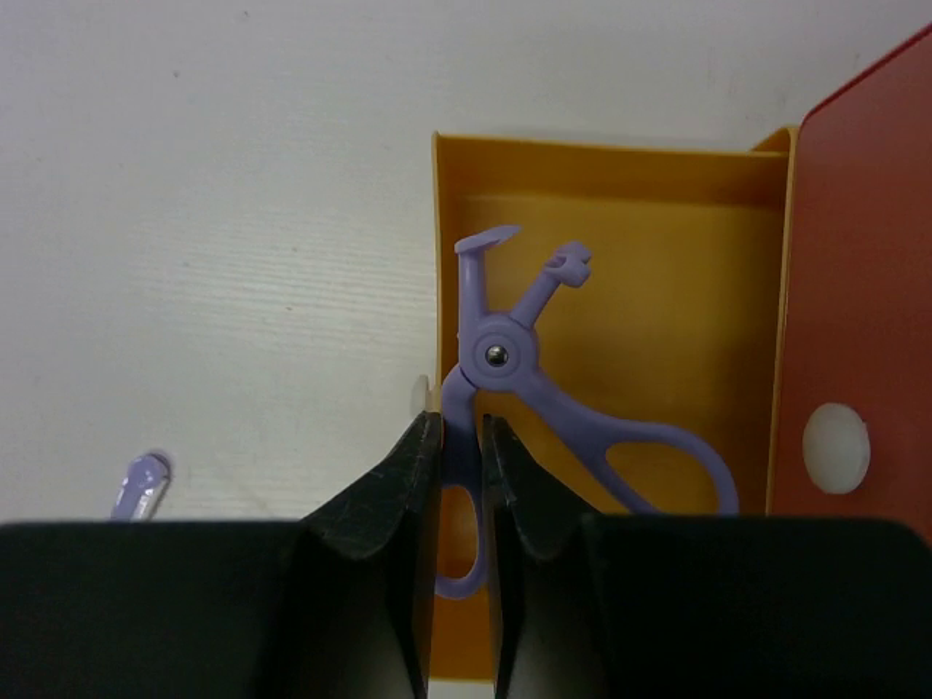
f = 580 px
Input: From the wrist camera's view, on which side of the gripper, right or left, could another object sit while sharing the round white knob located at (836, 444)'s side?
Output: right
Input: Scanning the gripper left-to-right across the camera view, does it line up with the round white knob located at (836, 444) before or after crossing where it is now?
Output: after
